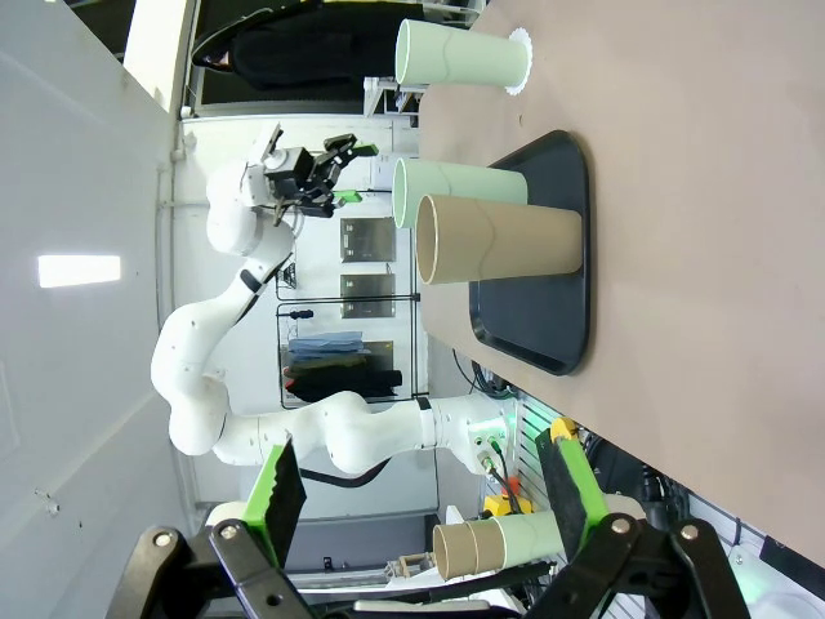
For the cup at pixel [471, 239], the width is 2.8 in.
